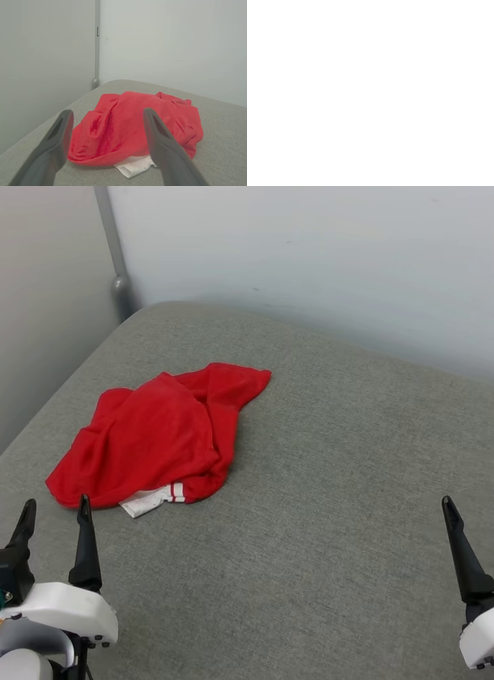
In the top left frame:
Find the real distance, not the image one, between the garment located at <117, 128> and the point at <67, 67>. I need it in centimetres. Roughly is fine.
Answer:
45
Estimate how far from the lens the garment located at <117, 128> is. I need it in centimetres. Roughly is fine.
Answer:
27
How far back from the lens is the point at <114, 68>? I need it in centimetres. Roughly is fine.
Answer:
80
So how much further back is the point at <186, 43> than the point at <79, 115>, then? I need it in centimetres. Roughly is fine.
Answer:
26
What's the camera depth reading for the point at <143, 32>? I need it in centimetres. Roughly is fine.
Answer:
68
Tell me the distance between the point at <186, 43> and the point at <114, 68>. I need it in centimetres. Roughly is fine.
Answer:
32
